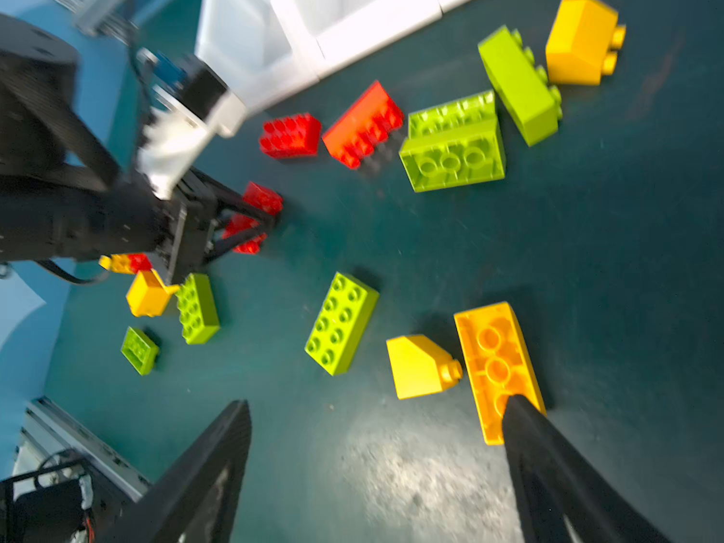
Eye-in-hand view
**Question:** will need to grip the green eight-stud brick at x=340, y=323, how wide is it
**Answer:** 3.7 cm

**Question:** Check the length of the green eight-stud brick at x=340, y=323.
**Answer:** 6.7 cm

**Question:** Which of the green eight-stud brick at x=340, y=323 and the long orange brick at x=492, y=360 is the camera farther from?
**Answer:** the green eight-stud brick

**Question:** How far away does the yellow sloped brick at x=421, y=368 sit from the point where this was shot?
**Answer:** 19.2 cm

